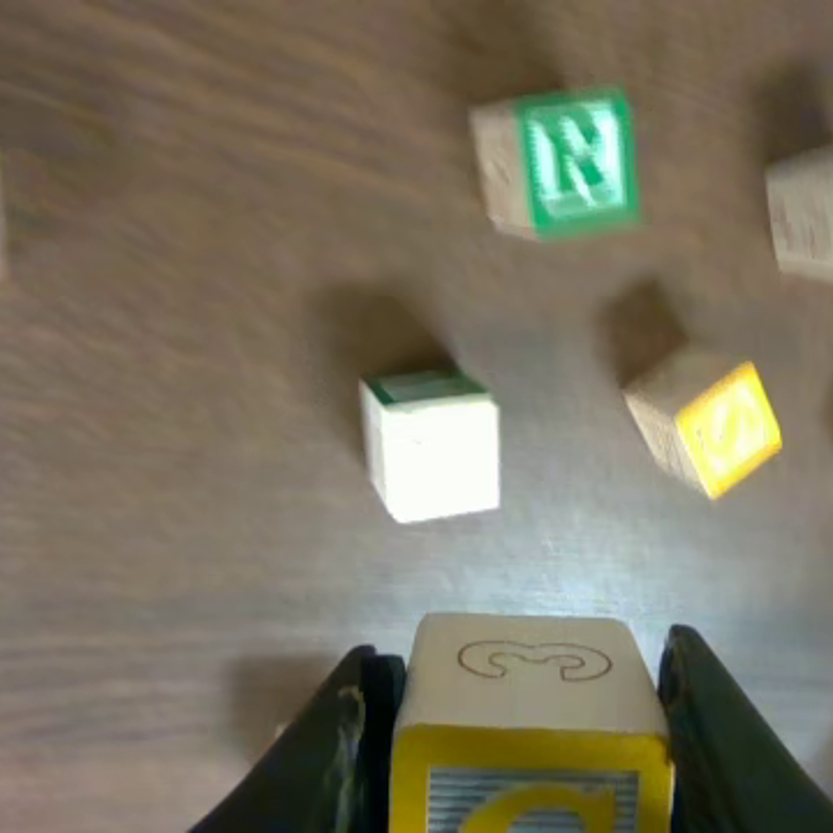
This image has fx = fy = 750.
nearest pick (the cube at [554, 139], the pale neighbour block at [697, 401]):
the cube
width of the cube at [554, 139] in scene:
4.1 centimeters
